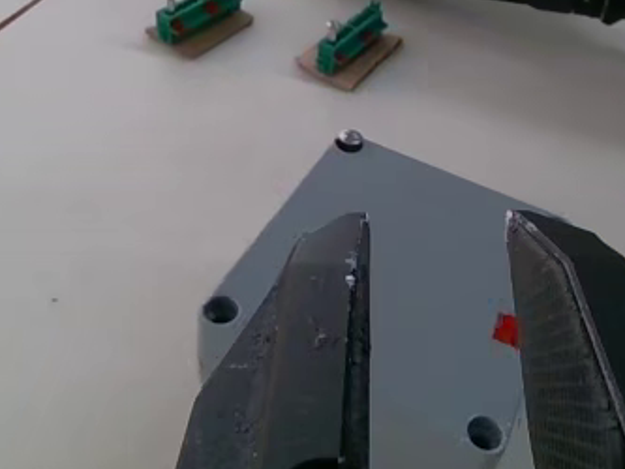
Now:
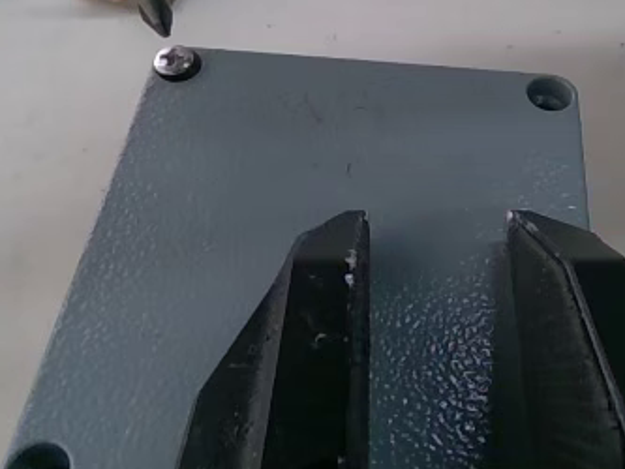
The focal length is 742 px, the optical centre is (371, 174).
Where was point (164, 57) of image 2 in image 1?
[345, 133]
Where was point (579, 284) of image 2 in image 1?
on the gripper
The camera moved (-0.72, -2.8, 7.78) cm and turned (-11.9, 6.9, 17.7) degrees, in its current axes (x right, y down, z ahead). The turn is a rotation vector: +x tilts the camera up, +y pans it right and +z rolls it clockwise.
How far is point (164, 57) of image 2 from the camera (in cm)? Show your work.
Same point in image 1: (345, 133)
Lens distortion: small
With the camera's turn undone = (345, 133) rotated by (11.9, -6.9, -17.7) degrees = (217, 0)
Parallax in y = 0 - 57 = -57 px
Pixels from centre = 0 - 174 = -174 px
Depth = (focal length * move down - pixels from centre * move ahead) / parallax = (742 * (-2.8) - (-174) * 7.78) / (-57) = (-2077.6 - (-1353.72)) / (-57) = -723.88 / (-57) = 12.7 cm
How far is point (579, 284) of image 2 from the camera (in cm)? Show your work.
Same point in image 1: it moves with the camera, so can't triangulate
Depth ~ 7.7 cm
